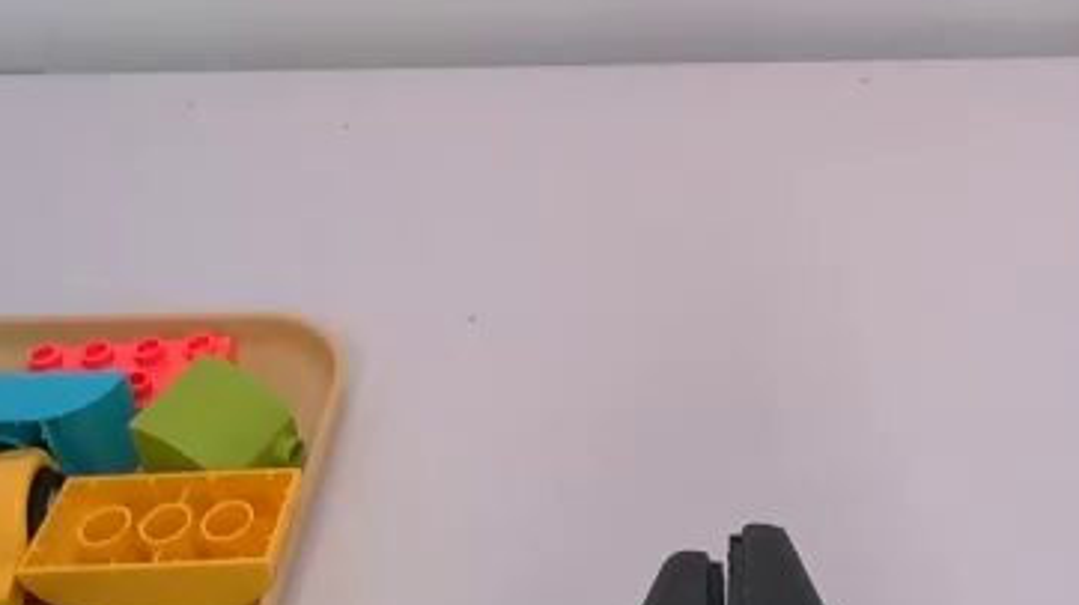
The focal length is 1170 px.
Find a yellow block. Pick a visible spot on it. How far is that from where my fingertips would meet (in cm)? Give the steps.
Where the fingertips would meet: at (714, 603), depth ≈ 9.5 cm
Yellow block: at (165, 543), depth ≈ 29.5 cm
Forward = object depth − fingertip depth = 29.5 − 9.5 = 20.0 cm
Right of the fingertips ≈ -13.9 cm
Down from the fingertips ≈ 5.8 cm
Distance = √(forward² + right² + down²) = √(20.0² + (-13.9)² + 5.8²) = 25.0 cm
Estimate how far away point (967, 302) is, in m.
0.42
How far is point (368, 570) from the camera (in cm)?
31.9
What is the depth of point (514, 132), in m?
0.51
